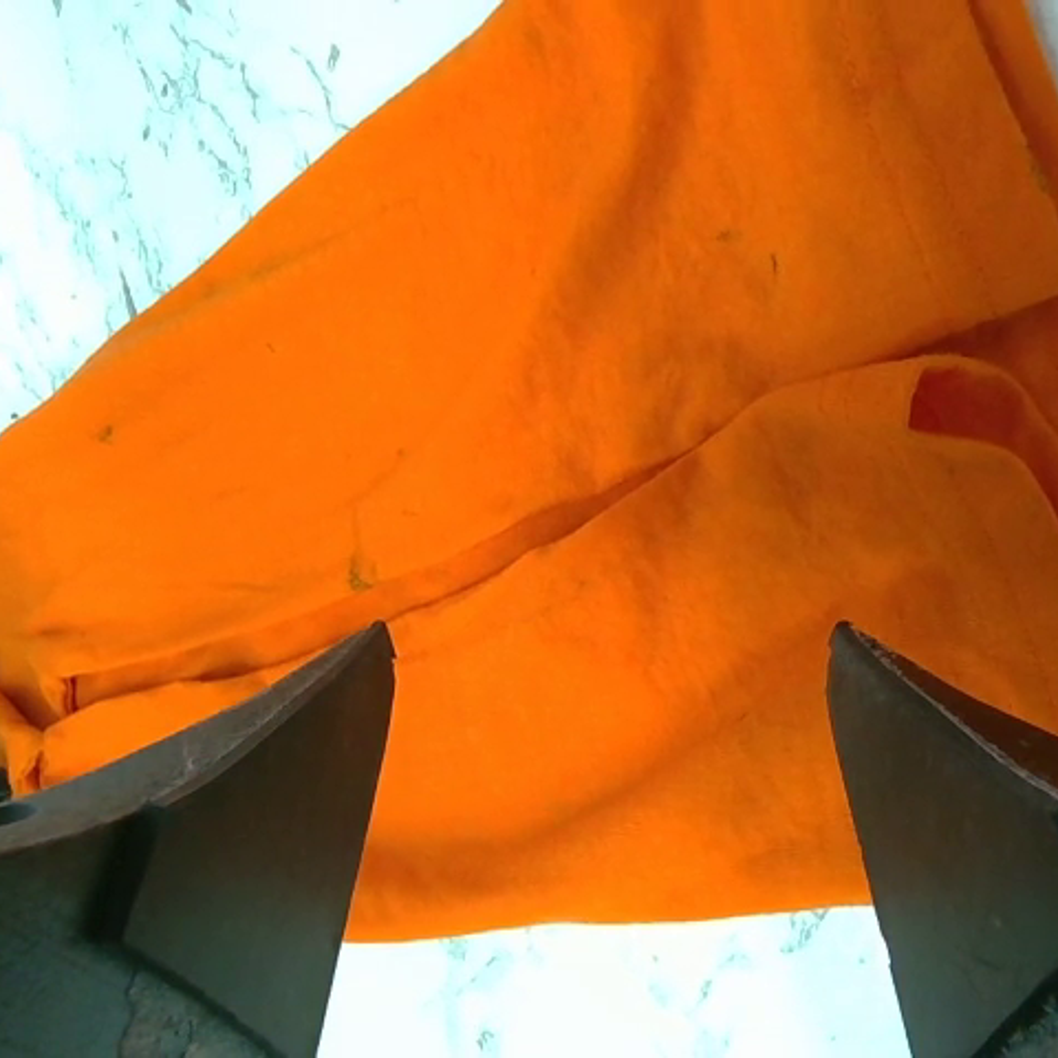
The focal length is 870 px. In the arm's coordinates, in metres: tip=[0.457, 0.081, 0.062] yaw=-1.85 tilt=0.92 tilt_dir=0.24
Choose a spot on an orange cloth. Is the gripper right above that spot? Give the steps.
Orange cloth: pixel (695, 336)
Where the gripper would land: (717, 611)
Offset right in the picture ≈ -0.004 m
Offset up in the picture ≈ 0.057 m
Picture right, in the arm's axes = (cos(yaw), sin(yaw)) = (cos(-1.85), sin(-1.85)) = (-0.276, -0.961)
Picture up, in the arm's axes = (-sin(yaw), cos(yaw)) = (0.961, -0.276)
Move = offset right × picture right + offset up × picture up = -0.004 × (-0.276, -0.961) + 0.057 × (0.961, -0.276) = (0.056, -0.012) m
Goal = tip + move = (0.457, 0.081) + (0.056, -0.012) = (0.513, 0.069) m
Distance to move = √(0.056² + (-0.012)²) = 0.057 m
Lined up (within 0.02 m)? 0.057 ≥ 0.02, so no
